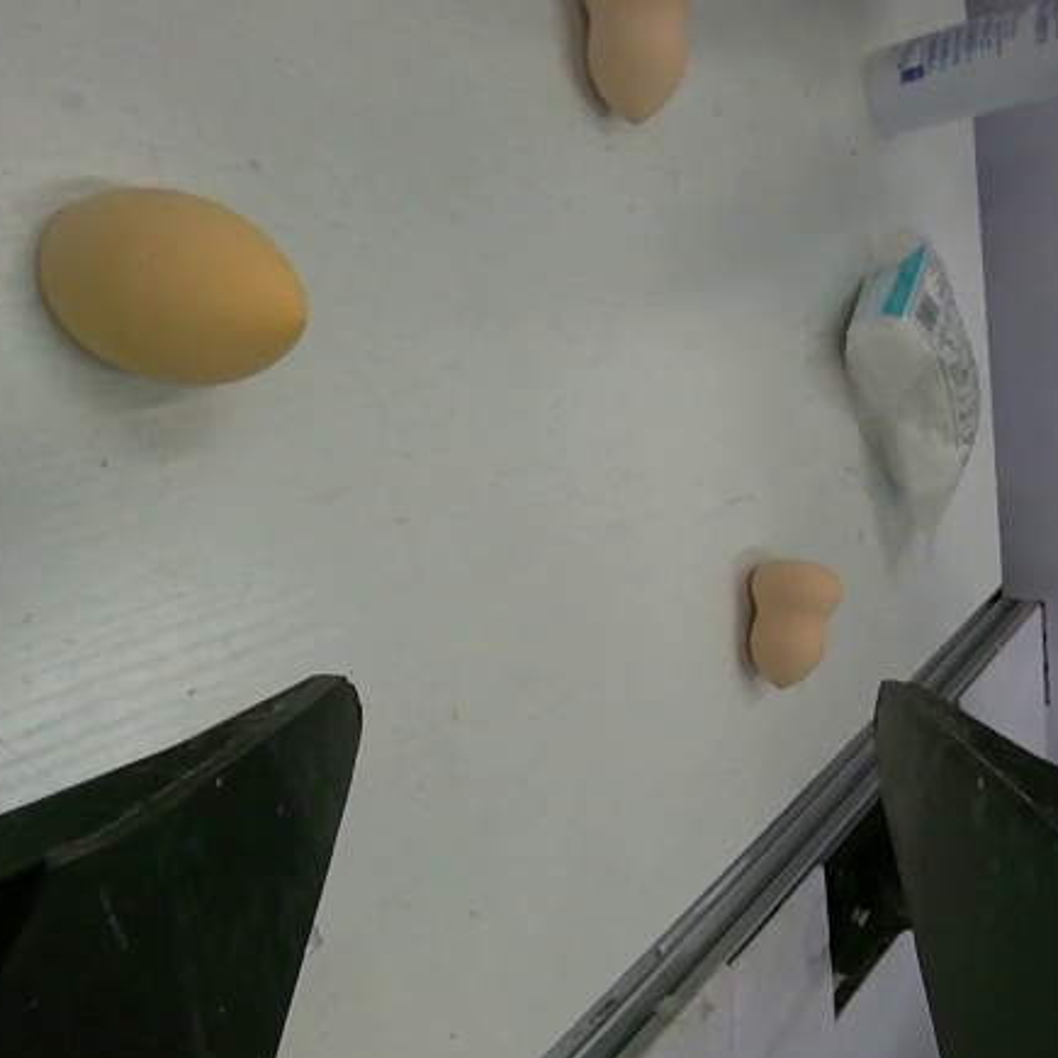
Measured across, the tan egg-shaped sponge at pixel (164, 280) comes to 5.2 cm.
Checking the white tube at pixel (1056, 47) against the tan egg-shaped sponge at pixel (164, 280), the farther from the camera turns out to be the white tube.
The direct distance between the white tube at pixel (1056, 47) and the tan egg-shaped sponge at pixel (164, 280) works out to 43.0 cm.
